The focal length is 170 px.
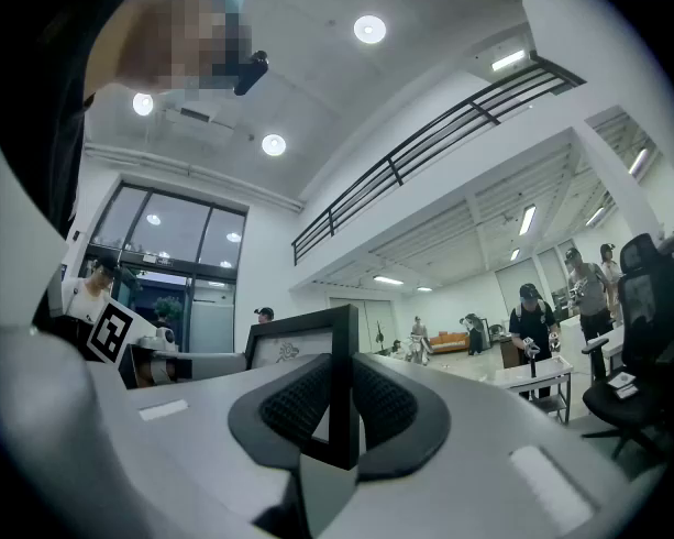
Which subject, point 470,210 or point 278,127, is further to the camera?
point 278,127

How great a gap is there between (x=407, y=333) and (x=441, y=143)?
645.8cm

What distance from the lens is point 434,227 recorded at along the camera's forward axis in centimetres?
246.4

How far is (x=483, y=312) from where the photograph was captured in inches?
176.99

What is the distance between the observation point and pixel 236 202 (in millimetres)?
3668

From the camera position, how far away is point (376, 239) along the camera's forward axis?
7.234 ft

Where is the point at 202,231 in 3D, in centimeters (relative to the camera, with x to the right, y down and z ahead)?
(-305.0, -85.5, 315.7)

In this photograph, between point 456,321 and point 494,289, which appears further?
point 456,321

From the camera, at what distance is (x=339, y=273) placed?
3.98 metres

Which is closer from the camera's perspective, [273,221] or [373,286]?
[273,221]

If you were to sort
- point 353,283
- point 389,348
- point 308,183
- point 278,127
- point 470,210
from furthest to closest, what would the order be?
1. point 389,348
2. point 353,283
3. point 308,183
4. point 278,127
5. point 470,210

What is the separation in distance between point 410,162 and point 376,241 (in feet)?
4.26

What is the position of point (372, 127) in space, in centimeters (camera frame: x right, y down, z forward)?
(70.8, -295.2, 276.7)

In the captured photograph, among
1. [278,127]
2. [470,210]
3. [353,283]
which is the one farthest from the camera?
[353,283]

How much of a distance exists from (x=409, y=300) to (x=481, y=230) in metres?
4.73

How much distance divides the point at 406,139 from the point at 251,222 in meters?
3.77

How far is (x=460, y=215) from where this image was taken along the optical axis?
7.164 ft

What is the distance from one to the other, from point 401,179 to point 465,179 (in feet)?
3.20

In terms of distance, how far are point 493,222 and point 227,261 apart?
18.143ft

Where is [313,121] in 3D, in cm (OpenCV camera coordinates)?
(-50.4, -308.6, 277.5)

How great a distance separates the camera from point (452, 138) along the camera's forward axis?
5.137 ft

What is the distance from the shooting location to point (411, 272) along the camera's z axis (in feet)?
14.28

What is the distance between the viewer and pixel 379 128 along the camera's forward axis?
2.76 meters
